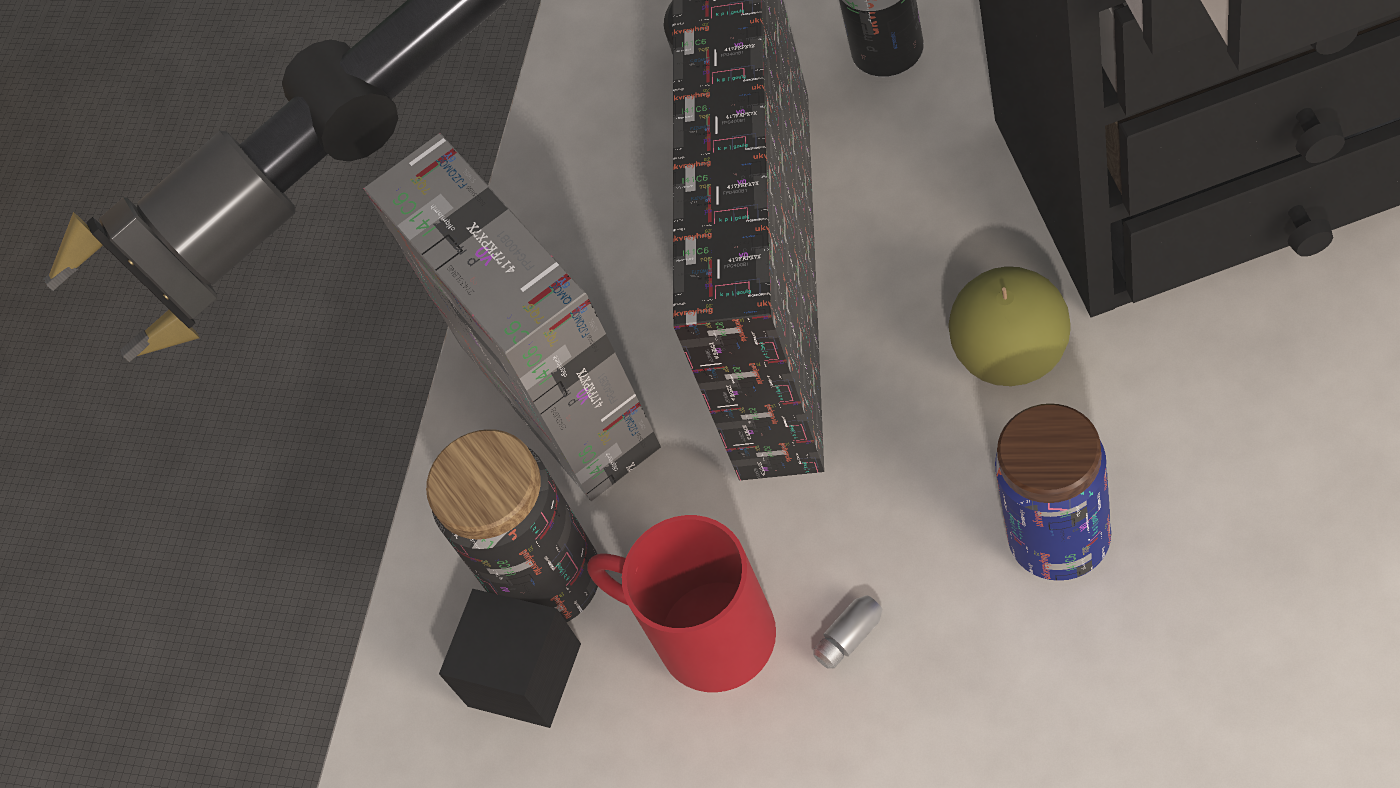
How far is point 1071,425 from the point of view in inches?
45.06

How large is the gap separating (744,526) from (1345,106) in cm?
45.0

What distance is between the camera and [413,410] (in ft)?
7.023

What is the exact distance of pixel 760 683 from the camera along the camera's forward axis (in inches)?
48.87

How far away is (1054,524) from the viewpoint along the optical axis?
1.157 m

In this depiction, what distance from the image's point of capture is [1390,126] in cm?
122.5

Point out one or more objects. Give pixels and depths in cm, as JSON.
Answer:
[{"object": "plug", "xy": [848, 631], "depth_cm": 122.4}, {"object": "box", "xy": [516, 314], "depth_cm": 116.9}]

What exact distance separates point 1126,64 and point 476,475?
439 mm

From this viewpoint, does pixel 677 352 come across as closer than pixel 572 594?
No

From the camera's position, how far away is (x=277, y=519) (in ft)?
6.921

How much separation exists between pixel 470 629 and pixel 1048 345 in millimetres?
402

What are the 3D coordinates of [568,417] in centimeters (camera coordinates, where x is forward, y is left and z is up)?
(124.3, 8.2, -1.5)

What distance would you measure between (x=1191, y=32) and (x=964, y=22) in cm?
46.1

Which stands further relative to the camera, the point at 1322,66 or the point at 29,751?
the point at 29,751

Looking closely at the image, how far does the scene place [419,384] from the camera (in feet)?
7.070

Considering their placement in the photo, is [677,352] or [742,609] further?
[677,352]

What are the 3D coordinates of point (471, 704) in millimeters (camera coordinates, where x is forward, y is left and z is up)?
(1266, 145, -197)

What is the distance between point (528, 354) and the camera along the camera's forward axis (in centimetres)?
117.3
